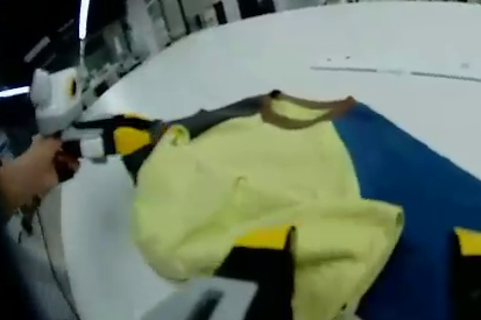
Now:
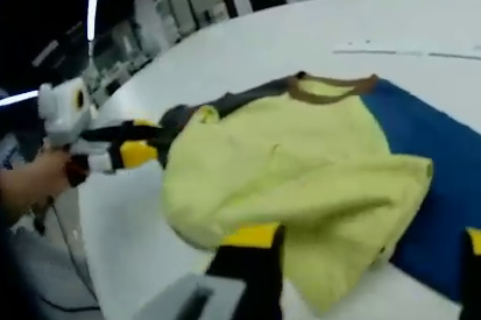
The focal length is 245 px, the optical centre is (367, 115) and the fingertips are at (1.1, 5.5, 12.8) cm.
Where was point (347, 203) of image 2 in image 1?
[310, 252]
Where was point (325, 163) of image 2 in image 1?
[291, 202]
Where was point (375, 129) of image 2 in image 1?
[346, 164]
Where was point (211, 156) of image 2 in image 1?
[179, 182]
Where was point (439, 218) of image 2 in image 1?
[409, 269]
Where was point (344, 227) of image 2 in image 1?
[306, 279]
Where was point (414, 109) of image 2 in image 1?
[389, 139]
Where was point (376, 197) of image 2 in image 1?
[341, 247]
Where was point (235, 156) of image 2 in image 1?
[201, 185]
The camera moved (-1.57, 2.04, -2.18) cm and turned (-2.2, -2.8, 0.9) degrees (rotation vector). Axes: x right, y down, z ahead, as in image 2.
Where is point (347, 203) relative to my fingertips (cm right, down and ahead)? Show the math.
In image 1: (310, 252)
Lens distortion: too large to triangulate
Estimated depth ~ 15.6 cm
Right of the camera ~ -1.3 cm
Down from the camera ~ 5.9 cm
Offset = (right, down, depth) - fingertips = (-1.3, 5.9, 15.6) - (1.1, 5.5, 12.8) = (-2.4, 0.4, 2.8) cm
Would closing now pinch that exact spot? no
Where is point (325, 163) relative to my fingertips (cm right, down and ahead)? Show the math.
In image 1: (291, 202)
Lens distortion: too large to triangulate
Estimated depth ~ 20.3 cm
Right of the camera ~ -3.6 cm
Down from the camera ~ 4.1 cm
Offset = (right, down, depth) - fingertips = (-3.6, 4.1, 20.3) - (1.1, 5.5, 12.8) = (-4.7, -1.4, 7.5) cm
Would closing now pinch that exact spot? no
